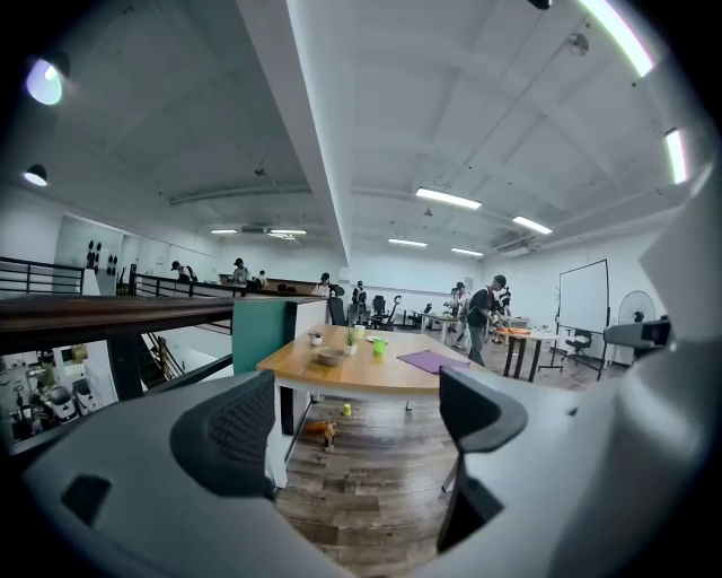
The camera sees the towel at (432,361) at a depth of 0.779 m.
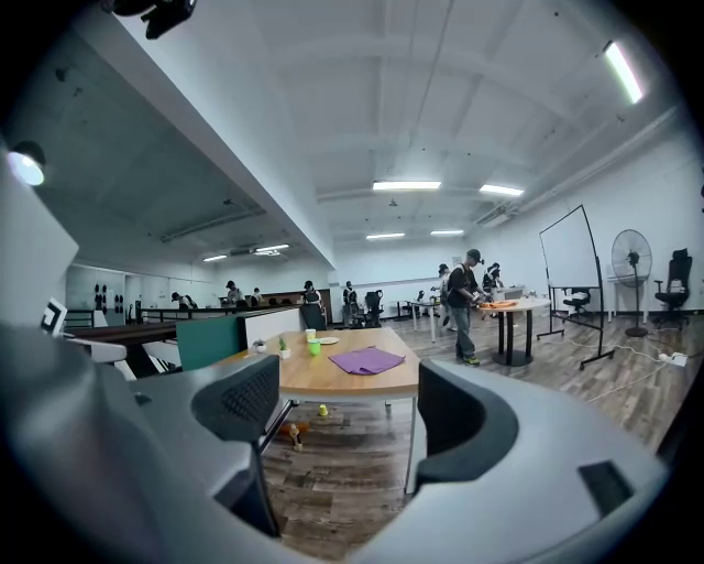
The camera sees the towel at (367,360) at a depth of 0.740 m.
